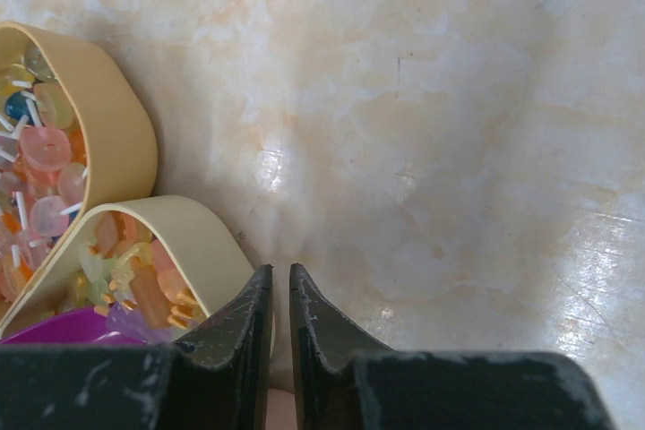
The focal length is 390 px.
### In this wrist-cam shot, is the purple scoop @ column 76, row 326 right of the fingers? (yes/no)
no

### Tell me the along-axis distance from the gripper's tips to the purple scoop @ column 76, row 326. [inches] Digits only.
0.3

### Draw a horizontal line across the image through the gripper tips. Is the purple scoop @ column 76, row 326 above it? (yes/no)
no

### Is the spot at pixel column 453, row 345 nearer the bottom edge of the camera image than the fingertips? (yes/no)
yes

